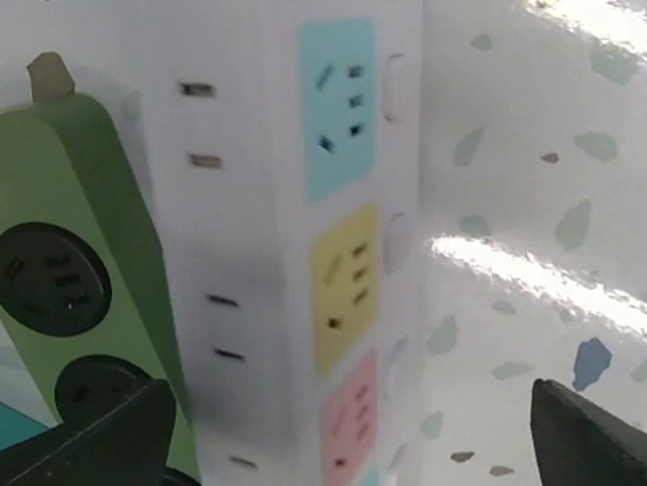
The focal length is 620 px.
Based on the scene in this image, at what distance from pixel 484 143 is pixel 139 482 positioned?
13.1 centimetres

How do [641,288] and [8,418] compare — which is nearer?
[641,288]

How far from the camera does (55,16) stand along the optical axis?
0.639 ft

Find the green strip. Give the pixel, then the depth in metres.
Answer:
(53, 266), 0.190 metres

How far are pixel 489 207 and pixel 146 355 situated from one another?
0.12 meters

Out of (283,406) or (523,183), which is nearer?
(283,406)

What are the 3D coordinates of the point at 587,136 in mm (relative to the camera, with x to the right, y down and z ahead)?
(79, -32, 181)

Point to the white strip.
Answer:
(342, 157)

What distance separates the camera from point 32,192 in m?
0.18

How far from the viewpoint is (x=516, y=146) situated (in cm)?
18.6

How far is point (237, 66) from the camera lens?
4.26 inches

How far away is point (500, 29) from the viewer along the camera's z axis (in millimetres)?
175

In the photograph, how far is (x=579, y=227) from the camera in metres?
0.19

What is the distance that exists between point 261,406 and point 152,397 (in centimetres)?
2.3

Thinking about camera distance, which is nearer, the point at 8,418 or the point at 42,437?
the point at 42,437

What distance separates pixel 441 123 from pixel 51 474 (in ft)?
0.46

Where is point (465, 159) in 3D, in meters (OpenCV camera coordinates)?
(0.044, -0.026, 0.189)

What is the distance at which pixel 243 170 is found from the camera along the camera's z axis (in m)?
0.12

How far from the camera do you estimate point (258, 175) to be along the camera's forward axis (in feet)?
0.38
